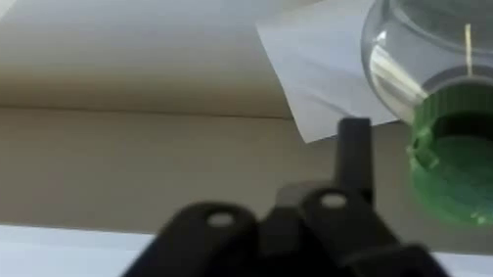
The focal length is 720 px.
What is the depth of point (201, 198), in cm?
44.8
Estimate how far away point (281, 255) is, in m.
0.117
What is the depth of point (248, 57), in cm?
45.4
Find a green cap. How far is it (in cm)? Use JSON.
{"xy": [469, 151], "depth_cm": 17.1}
